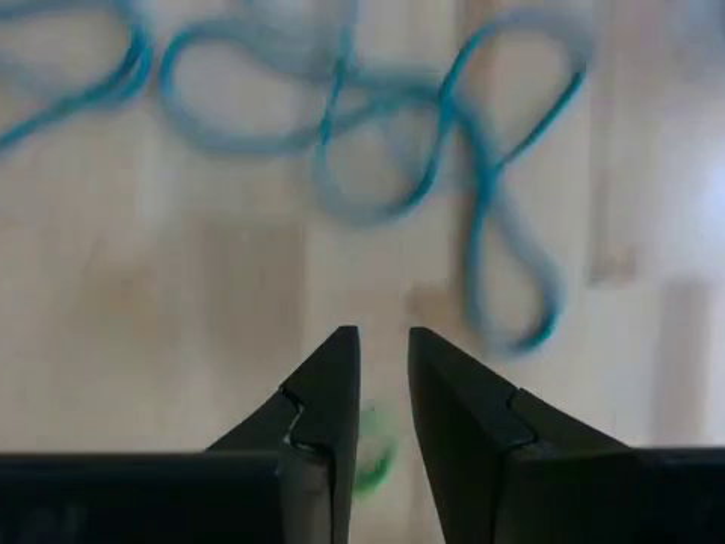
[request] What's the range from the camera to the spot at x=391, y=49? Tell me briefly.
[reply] That's 136 millimeters.
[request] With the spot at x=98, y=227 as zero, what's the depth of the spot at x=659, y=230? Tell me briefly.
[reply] Around 26 millimeters, I think.
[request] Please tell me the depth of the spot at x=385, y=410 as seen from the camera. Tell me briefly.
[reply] It's 147 millimeters away.
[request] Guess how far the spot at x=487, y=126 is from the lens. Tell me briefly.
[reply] About 143 millimeters from the camera.
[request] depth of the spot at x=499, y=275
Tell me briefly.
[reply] Around 148 millimeters.
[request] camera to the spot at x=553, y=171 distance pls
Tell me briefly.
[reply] About 148 millimeters.
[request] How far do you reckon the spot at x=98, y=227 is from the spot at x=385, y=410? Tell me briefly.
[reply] roughly 96 millimeters
